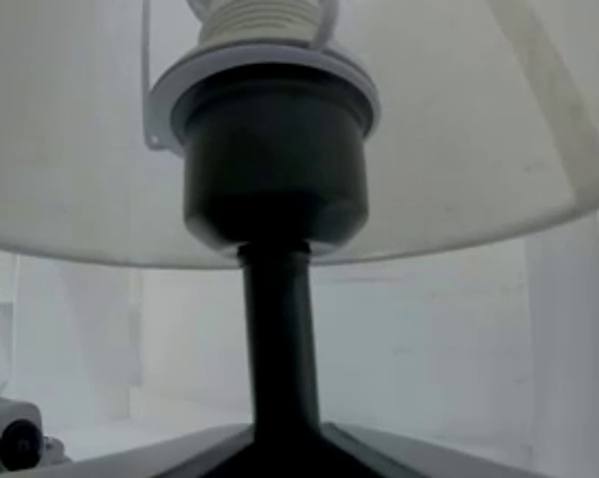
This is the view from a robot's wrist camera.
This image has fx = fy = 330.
Question: Compare the depth of the stem @ (x=284, y=351) and point (x=115, y=397); which is closer to the camera?
Answer: I'd say the stem @ (x=284, y=351).

Question: Is the distance from the camera to point (x=231, y=415) greater than the distance to point (x=279, y=161)? (Y/N)
Answer: Y

Question: point (x=75, y=380) further than 1000 mm from cam
(Y/N)
Answer: N

Question: How far is point (x=115, y=397) located from the stem @ (x=284, y=351)?
Answer: roughly 670 mm

